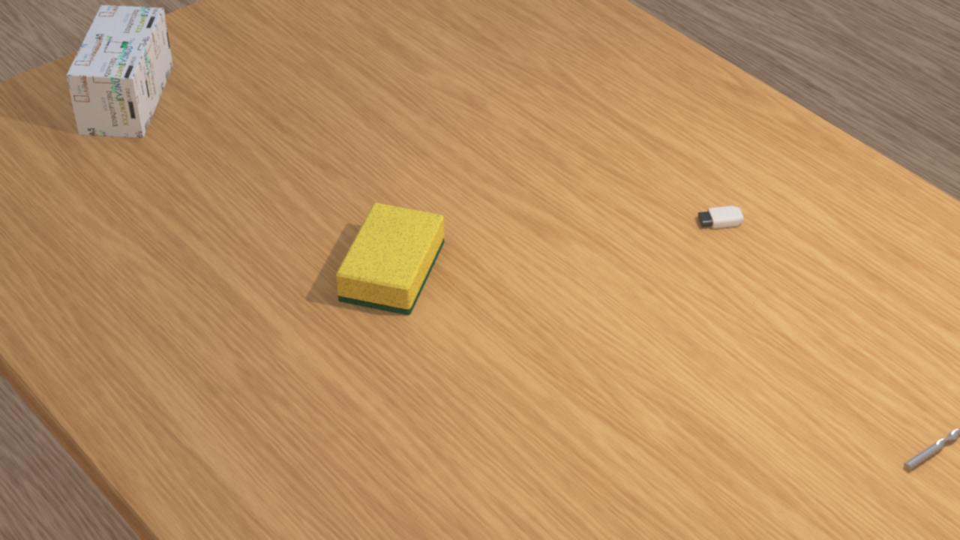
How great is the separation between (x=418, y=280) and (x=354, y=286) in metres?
0.056

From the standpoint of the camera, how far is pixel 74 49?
2.879 meters

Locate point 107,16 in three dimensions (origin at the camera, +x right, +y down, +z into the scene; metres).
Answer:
(-0.371, -0.253, 1.598)

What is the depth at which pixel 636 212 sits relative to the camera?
58.22 inches

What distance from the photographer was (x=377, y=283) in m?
1.362

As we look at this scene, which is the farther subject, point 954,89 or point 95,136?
point 954,89

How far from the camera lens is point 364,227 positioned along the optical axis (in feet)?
4.639

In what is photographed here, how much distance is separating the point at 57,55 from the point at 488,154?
1549 mm

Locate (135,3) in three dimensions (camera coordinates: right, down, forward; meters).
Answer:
(-0.642, -0.497, 2.990)

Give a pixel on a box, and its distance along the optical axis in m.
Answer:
[120,71], 1.526 m

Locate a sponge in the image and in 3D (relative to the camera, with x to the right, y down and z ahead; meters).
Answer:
[391,259], at (-0.077, -0.009, 1.383)

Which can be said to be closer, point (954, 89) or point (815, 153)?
point (815, 153)

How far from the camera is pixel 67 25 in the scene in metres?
2.937

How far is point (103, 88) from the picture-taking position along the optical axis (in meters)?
1.529

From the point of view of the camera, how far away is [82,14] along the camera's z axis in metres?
2.963

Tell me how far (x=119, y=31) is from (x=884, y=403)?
0.813 metres

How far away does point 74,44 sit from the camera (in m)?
2.889

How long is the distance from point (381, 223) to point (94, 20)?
15.73 inches
